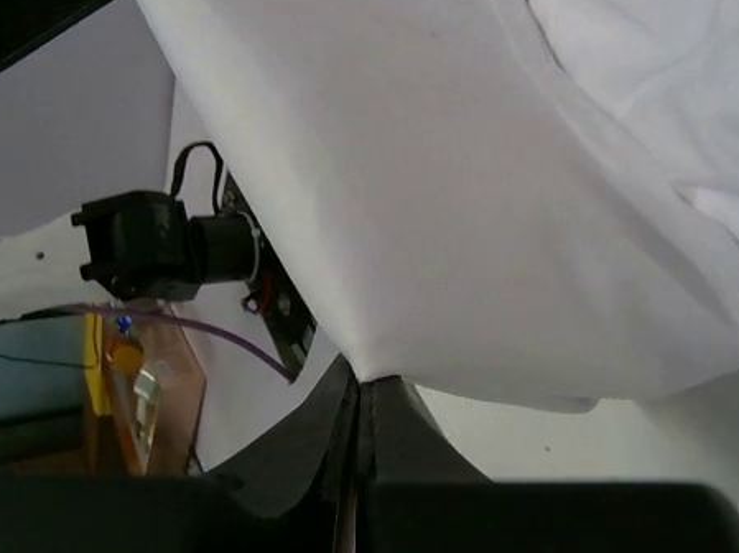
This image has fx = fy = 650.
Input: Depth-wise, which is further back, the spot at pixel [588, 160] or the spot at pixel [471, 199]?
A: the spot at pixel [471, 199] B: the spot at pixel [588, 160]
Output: B
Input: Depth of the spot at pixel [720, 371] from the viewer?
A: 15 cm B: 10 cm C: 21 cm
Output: C
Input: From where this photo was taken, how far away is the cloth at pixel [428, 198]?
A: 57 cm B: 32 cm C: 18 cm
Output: C
